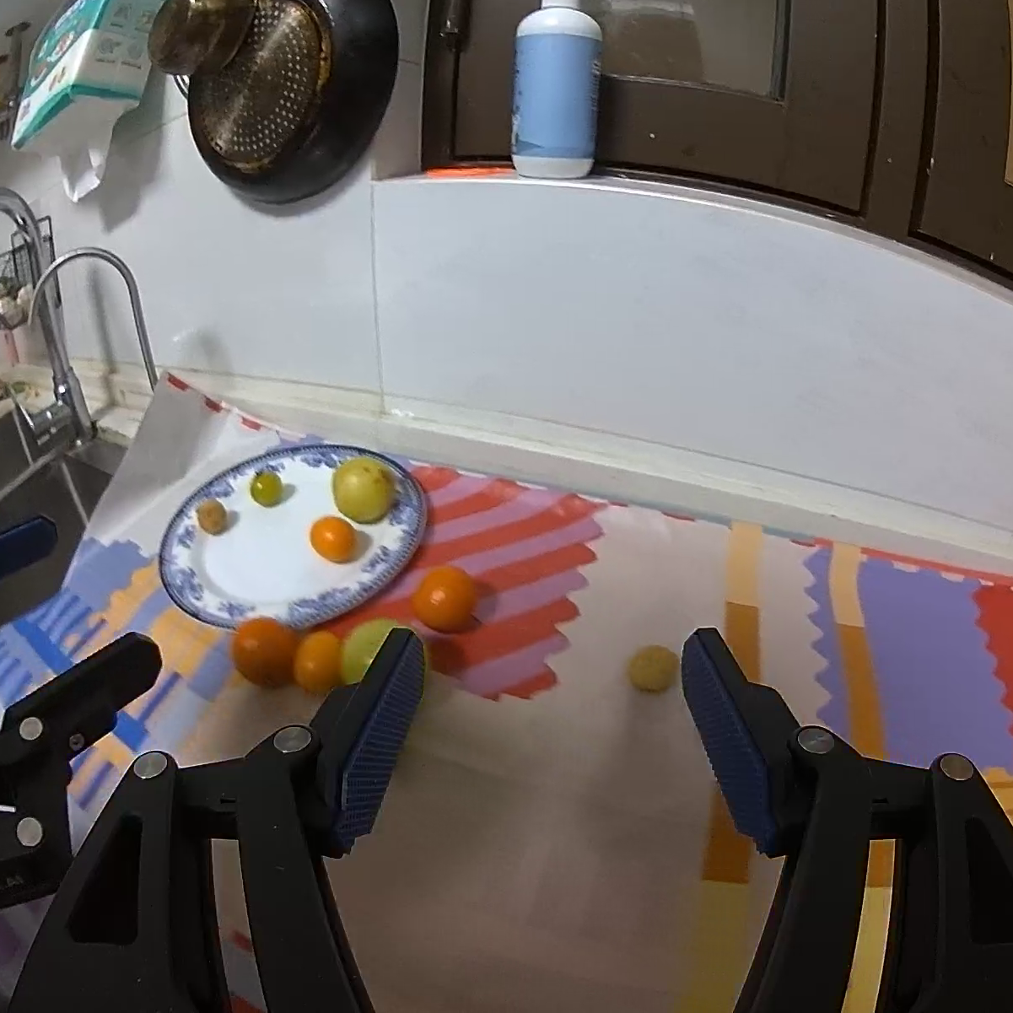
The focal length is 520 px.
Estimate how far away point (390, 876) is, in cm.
18.1
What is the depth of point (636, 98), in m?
0.304
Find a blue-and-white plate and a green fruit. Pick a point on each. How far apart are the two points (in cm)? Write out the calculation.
Blue-and-white plate: pixel (261, 569), depth ~ 33.1 cm
Green fruit: pixel (360, 485), depth ~ 35.6 cm
Gap across the image ~ 9.4 cm
Depth gap = 35.6 - 33.1 = 2.5 cm
Total distance = sqrt(gap across the image**2 + depth gap**2) = sqrt(9.4**2 + 2.5**2) = 9.7 cm
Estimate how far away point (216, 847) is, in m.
0.171
